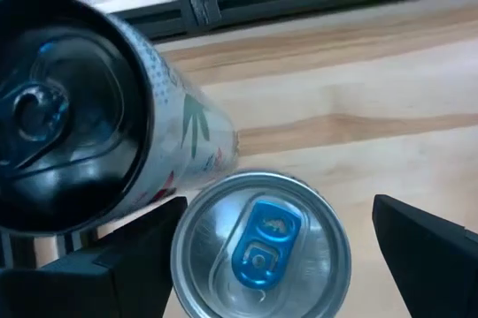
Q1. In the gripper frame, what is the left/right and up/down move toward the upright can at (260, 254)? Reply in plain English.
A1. Needs 0.8 centimeters to the left and 0.2 centimeters down to point at the upright can at (260, 254).

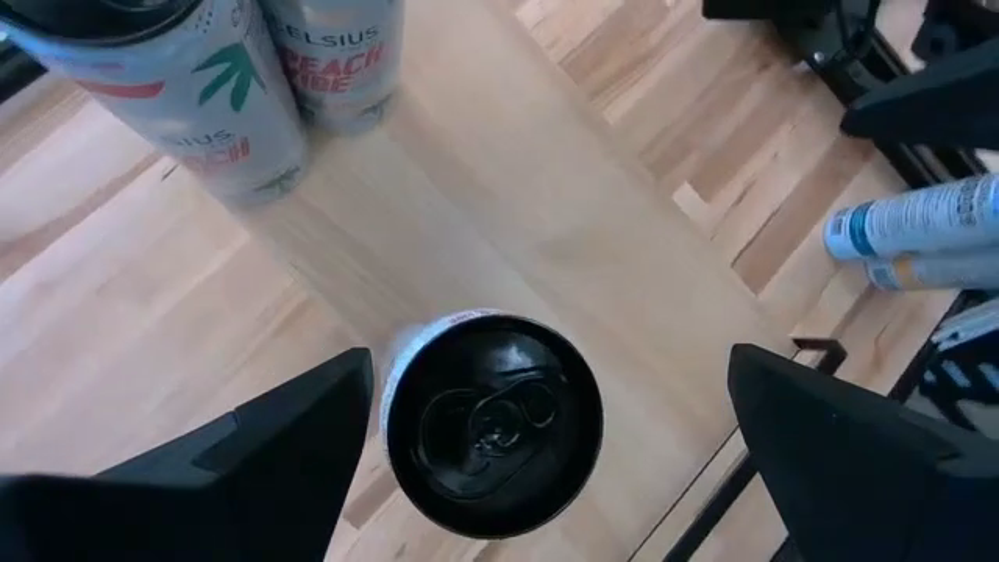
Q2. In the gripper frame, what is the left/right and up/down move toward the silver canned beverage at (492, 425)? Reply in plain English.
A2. Needs 1.3 centimeters to the left and 1.9 centimeters down to point at the silver canned beverage at (492, 425).

